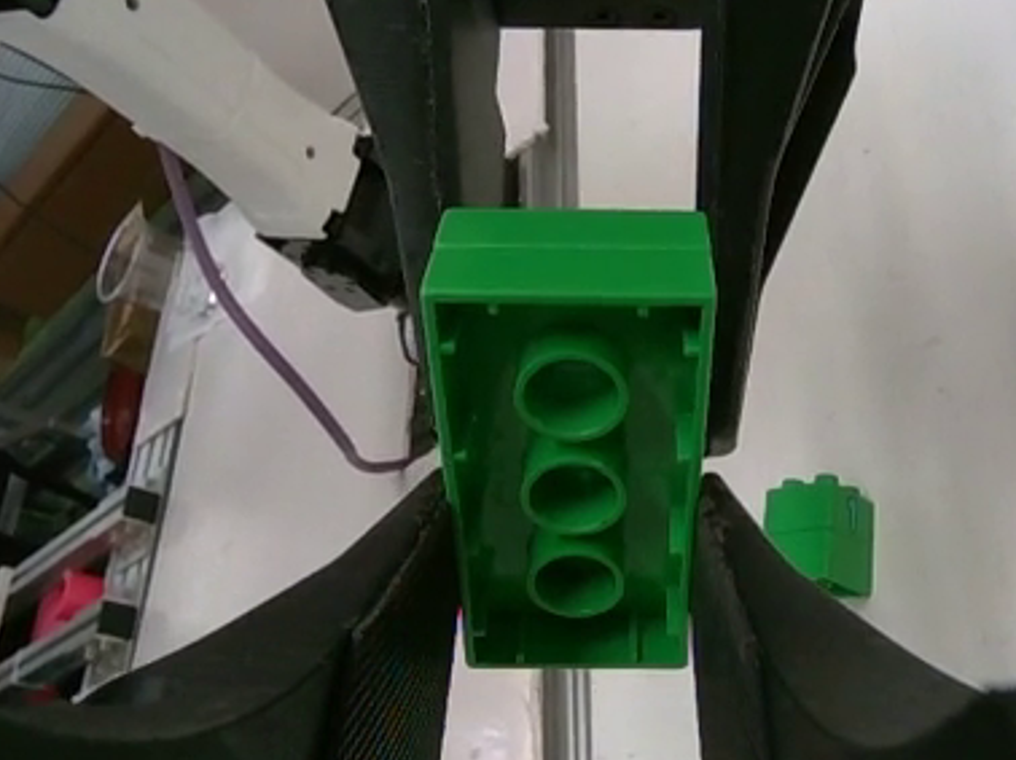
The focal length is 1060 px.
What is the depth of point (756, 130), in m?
0.14
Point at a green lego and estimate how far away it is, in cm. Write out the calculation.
Location: (565, 315)
Edge pixels: (442, 437), (702, 437)
Size in pixels = 702 - 442 = 260 px
Actual size ≈ 3.1 cm
Depth = focal length × actual size / size in pixels = 1060 × 3.1 / 260 = 12.6 cm
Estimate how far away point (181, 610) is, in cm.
84.5
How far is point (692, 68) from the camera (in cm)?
62.7
